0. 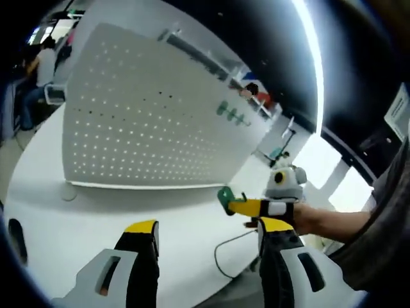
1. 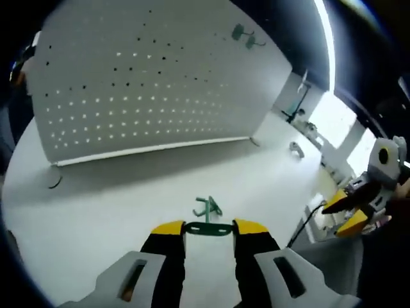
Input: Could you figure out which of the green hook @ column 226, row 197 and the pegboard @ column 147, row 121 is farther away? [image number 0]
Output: the pegboard
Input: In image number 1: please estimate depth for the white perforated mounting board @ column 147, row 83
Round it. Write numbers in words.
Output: nineteen centimetres
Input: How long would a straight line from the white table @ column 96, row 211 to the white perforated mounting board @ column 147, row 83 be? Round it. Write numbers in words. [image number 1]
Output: twenty-three centimetres
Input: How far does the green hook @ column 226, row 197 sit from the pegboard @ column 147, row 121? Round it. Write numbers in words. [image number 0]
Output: twenty-two centimetres
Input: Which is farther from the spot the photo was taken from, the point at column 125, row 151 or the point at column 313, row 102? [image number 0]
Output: the point at column 313, row 102
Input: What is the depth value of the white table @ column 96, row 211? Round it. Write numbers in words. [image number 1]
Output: fifteen centimetres
